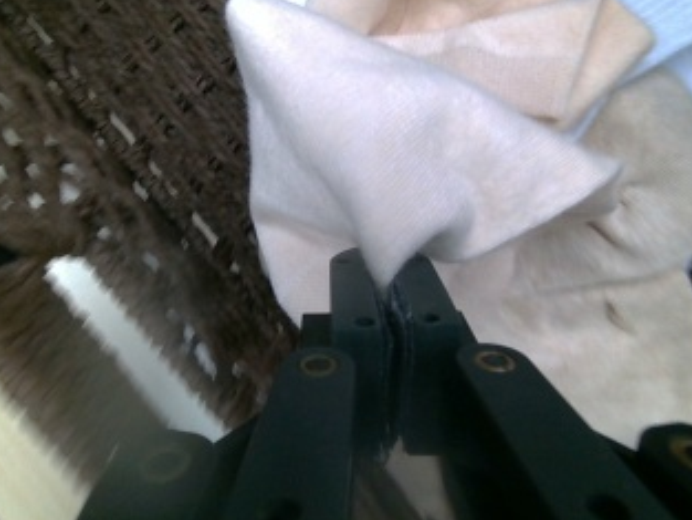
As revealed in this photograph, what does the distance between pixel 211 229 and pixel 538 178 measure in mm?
137

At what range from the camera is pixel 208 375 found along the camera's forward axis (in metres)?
0.144

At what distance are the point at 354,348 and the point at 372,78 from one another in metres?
0.053

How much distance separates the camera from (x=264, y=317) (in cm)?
19.7

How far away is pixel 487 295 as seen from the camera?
165 millimetres

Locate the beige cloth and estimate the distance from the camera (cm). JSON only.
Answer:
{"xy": [441, 182], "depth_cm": 9.6}

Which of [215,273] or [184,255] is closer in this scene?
[184,255]

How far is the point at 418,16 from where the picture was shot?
6.24 inches

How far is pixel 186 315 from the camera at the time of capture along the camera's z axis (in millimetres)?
152

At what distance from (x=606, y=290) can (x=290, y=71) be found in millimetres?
125

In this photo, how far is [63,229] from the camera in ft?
0.425

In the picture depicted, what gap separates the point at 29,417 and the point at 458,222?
9.5 cm

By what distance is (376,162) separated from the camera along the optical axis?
0.095 meters

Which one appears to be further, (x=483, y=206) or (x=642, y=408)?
(x=642, y=408)

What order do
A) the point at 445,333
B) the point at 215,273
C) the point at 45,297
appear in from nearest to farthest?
the point at 445,333 → the point at 45,297 → the point at 215,273

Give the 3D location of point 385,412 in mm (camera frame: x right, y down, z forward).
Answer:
(7, 27, 85)

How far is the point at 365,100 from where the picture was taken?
95 millimetres

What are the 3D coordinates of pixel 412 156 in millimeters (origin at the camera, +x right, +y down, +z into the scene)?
(13, -20, 95)
